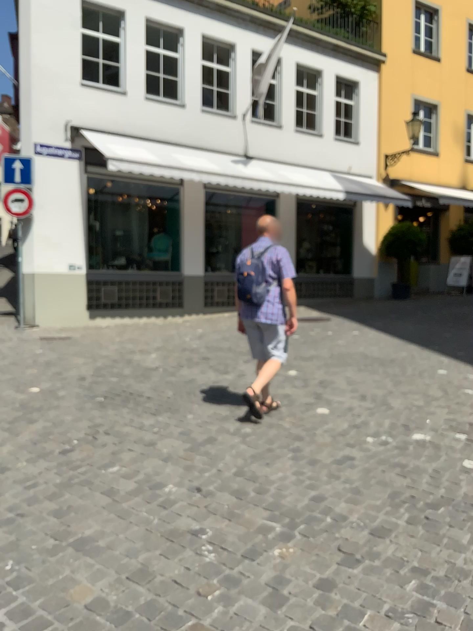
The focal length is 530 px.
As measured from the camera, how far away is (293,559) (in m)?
2.37

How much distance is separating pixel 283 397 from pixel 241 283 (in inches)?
49.7

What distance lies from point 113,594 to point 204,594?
0.37 m

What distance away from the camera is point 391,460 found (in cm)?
351

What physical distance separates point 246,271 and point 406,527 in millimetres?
2225

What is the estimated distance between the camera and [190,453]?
3.57 meters

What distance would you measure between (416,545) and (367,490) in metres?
0.57

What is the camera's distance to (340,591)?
2.15m

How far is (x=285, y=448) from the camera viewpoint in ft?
12.1

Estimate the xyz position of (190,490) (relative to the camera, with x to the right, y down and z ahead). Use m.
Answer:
(-0.27, 1.00, 3.03)

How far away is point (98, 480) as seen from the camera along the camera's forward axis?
3166 millimetres

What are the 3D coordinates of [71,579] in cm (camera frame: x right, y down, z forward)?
(-70, 111, 223)

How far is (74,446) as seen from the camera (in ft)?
12.1

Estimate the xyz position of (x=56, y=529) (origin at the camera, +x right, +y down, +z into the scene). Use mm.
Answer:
(-888, 1061, 2617)

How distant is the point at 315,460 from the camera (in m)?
3.47

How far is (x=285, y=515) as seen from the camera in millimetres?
2750
